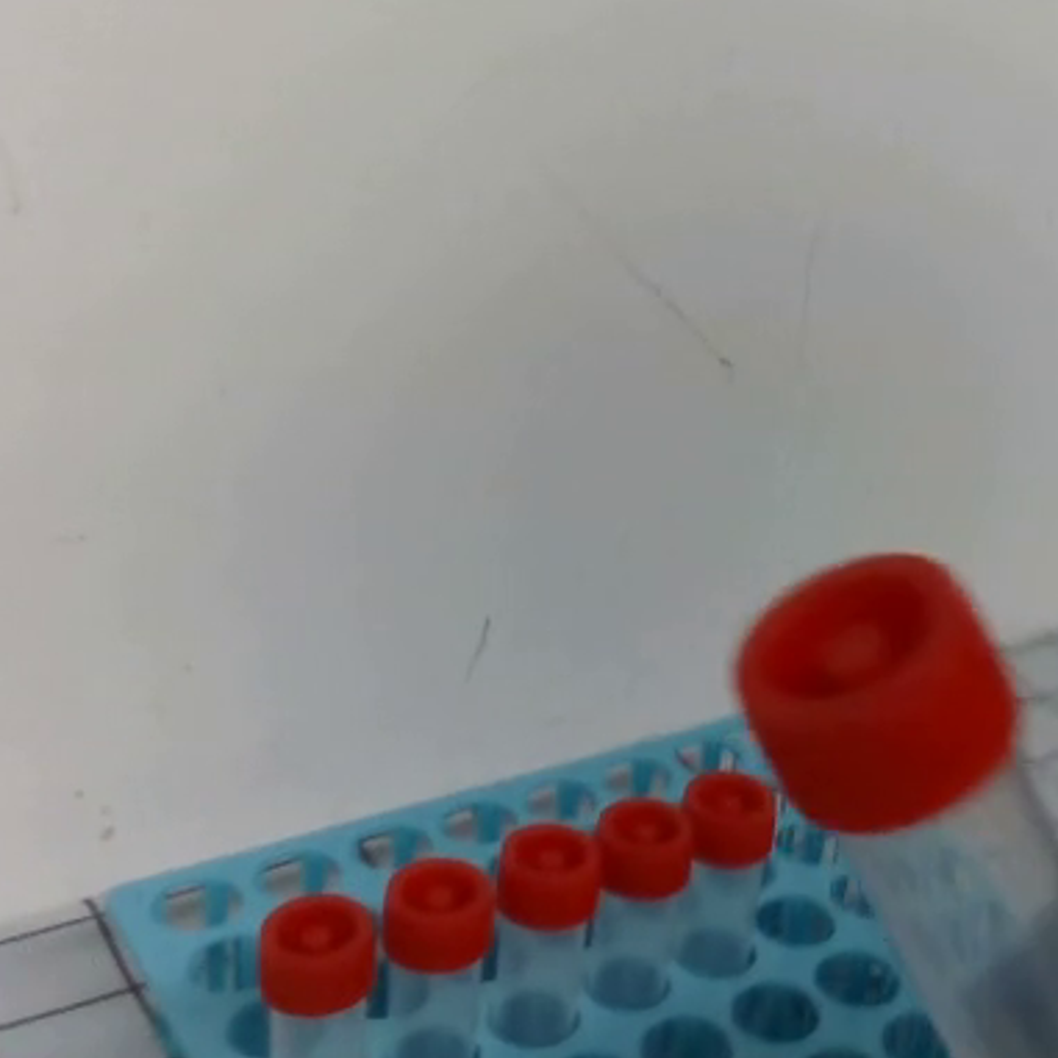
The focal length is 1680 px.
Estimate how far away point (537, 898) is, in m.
0.468
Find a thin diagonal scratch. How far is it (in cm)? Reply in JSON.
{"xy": [556, 184], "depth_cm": 60.8}
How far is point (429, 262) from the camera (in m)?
0.591
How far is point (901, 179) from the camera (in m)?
0.700
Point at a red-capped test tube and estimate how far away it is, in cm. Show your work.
Pixel: (320, 945)
Edge pixels: (270, 1013), (365, 1013)
Size in pixels = 365 - 270 = 95 px
Actual size ≈ 2.4 cm
Distance = focal length · actual size / size in pixels = 1680 · 2.4 / 95 = 42.4 cm
